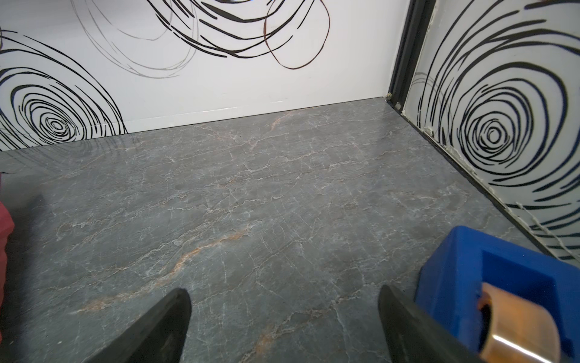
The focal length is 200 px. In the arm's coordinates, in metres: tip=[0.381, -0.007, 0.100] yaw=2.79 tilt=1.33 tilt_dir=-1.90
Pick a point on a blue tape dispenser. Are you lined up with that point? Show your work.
Blue tape dispenser: pixel (502, 276)
Where the gripper would land, going straight down: (292, 349)
Offset right in the picture ≈ 0.130 m
Offset up in the picture ≈ 0.020 m
Picture right, in the arm's axes = (cos(yaw), sin(yaw)) = (cos(2.79), sin(2.79)) = (-0.939, 0.344)
Picture up, in the arm's axes = (-sin(yaw), cos(yaw)) = (-0.344, -0.939)
Move = offset right × picture right + offset up × picture up = 0.130 × (-0.939, 0.344) + 0.020 × (-0.344, -0.939) = (-0.129, 0.026) m
New position = tip + move = (0.381, -0.007) + (-0.129, 0.026) = (0.252, 0.019) m
Length of the move = √((-0.129)² + 0.026²) = 0.132 m
Lined up (within 0.02 m)? 0.132 ≥ 0.02, so no
